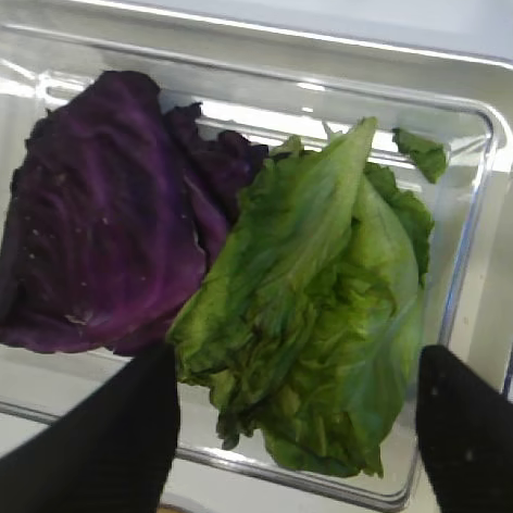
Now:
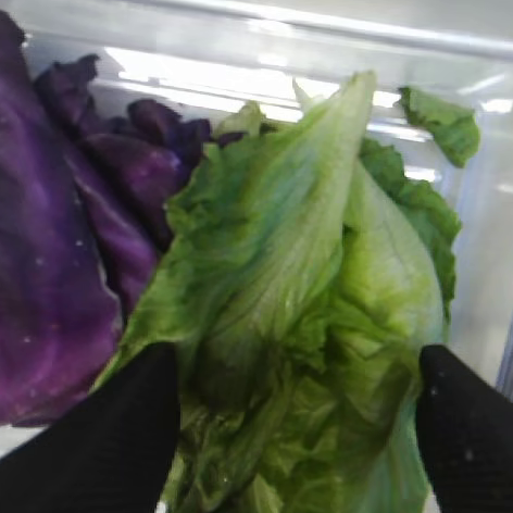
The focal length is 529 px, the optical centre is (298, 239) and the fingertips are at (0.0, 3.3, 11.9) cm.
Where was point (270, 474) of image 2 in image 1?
[294, 383]
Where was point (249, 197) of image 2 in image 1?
[290, 195]
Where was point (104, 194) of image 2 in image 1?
[200, 187]
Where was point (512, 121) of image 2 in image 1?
[467, 152]
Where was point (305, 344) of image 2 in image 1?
[325, 287]
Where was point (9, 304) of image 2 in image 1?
[136, 254]
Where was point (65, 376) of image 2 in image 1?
[164, 304]
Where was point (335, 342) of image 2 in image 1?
[344, 287]
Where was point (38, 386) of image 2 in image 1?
[145, 311]
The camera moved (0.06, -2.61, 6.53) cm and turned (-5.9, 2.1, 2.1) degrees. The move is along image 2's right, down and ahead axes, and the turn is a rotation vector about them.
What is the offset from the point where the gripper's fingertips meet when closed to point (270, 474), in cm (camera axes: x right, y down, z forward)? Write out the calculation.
Same point in image 1: (294, 383)
Lens distortion: small
Corrected for the turn = (294, 383) rotated by (5.9, -2.1, -2.1) degrees = (279, 326)
Parallax in y = 326 - 474 = -148 px
Pixels from centre = 326 - 239 = 87 px
Depth = (focal length × move down - pixels from centre × move ahead) / parallax = (529 × (-2.61) - 87 × 6.53) / (-148) = (-1380.69 - 568.11) / (-148) = -1948.8 / (-148) = 13.2 cm
Right of the camera = (x - centre x) × depth / focal length = (270 - 298) × 13.2 / 529 = -0.7 cm
Down from the camera = (y - centre y) × depth / focal length = (474 - 239) × 13.2 / 529 = 5.9 cm
Offset = (right, down, depth) - fingertips = (-0.7, 5.9, 13.2) - (0.0, 3.3, 11.9) = (-0.7, 2.6, 1.3) cm
Between the fingers? no
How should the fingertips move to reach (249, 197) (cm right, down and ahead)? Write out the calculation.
Same point in image 1: (290, 195)
Lens distortion: small
Corrected for the turn = (290, 195) rotated by (5.9, -2.1, -2.1) degrees = (268, 140)
Parallax in y = 140 - 197 = -57 px
Pixels from centre = 140 - 239 = -99 px
Depth = (focal length × move down - pixels from centre × move ahead) / parallax = (529 × (-2.61) - (-99) × 6.53) / (-57) = (-1380.69 - (-646.47)) / (-57) = -734.22 / (-57) = 12.9 cm
Right of the camera = (x - centre x) × depth / focal length = (249 - 298) × 12.9 / 529 = -1.2 cm
Down from the camera = (y - centre y) × depth / focal length = (197 - 239) × 12.9 / 529 = -1.0 cm
Offset = (right, down, depth) - fingertips = (-1.2, -1.0, 12.9) - (0.0, 3.3, 11.9) = (-1.2, -4.3, 1.0) cm
Between the fingers? no
